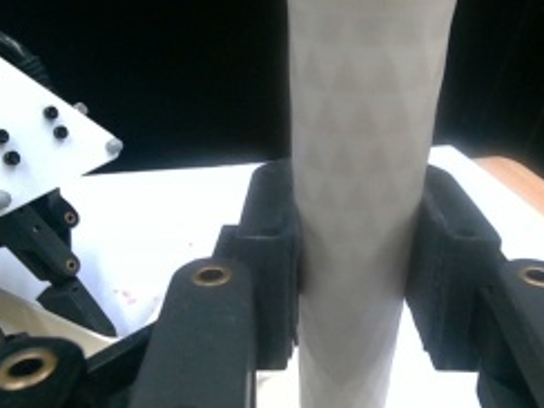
Is the white textured handle at (371, 143) nearer to the camera than the surface at (362, 395), or the other way round?
The white textured handle at (371, 143)
Which of these two is further from the camera: the surface at (435, 268), the surface at (63, 226)?
The surface at (63, 226)
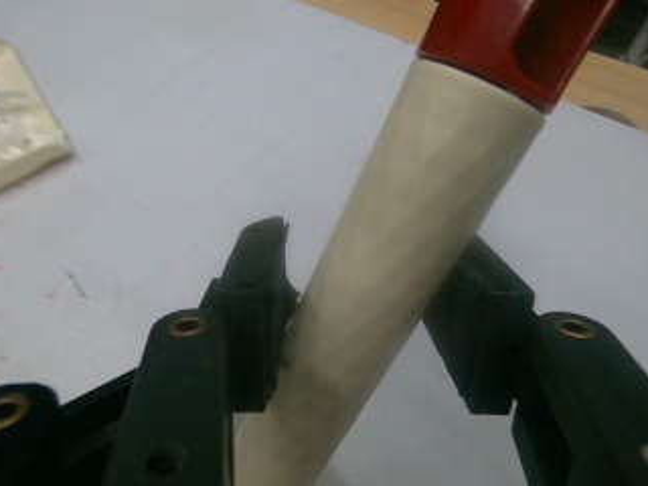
Is the brush handle at (408, 252) nearer to the camera than the surface at (116, 327), or the other way round?
The brush handle at (408, 252)
Which of these two is further from the camera: the surface at (584, 357), the surface at (191, 75)?
The surface at (191, 75)
